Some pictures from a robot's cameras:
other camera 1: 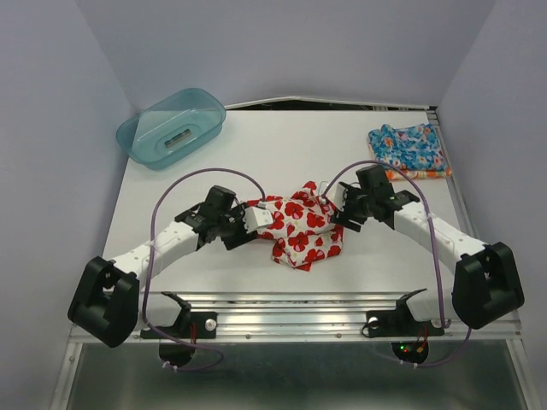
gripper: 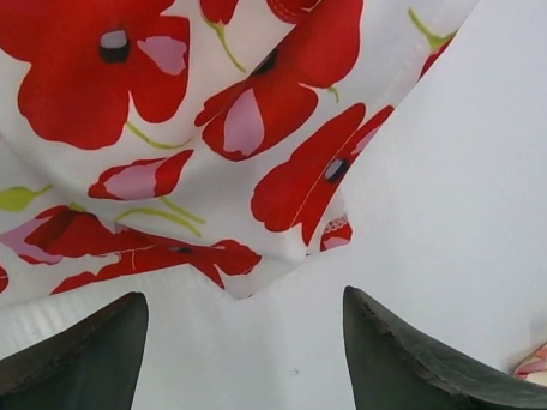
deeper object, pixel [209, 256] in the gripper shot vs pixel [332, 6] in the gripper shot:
pixel [209, 256] in the gripper shot
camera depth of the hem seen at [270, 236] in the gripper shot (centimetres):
17.6
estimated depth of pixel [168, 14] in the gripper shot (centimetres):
15.0
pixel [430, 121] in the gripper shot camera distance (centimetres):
24.4
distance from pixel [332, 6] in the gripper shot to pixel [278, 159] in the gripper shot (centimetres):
4.6
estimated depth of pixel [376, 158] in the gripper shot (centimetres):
23.8
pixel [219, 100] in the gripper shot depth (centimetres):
16.1
